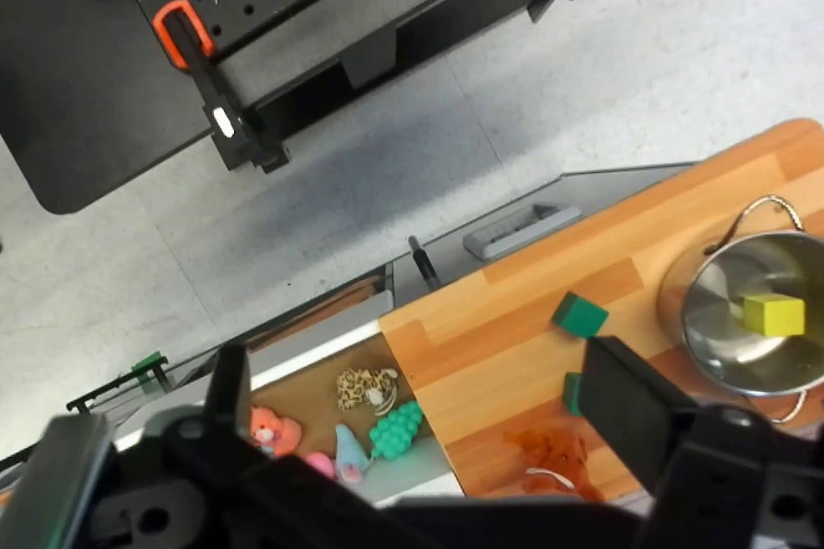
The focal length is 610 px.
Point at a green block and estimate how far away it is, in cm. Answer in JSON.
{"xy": [580, 316], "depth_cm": 53.2}
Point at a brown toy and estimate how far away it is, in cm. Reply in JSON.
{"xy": [554, 448], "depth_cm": 54.8}
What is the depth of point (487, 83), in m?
1.048
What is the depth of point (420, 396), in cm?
57.7
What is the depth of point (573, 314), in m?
0.532
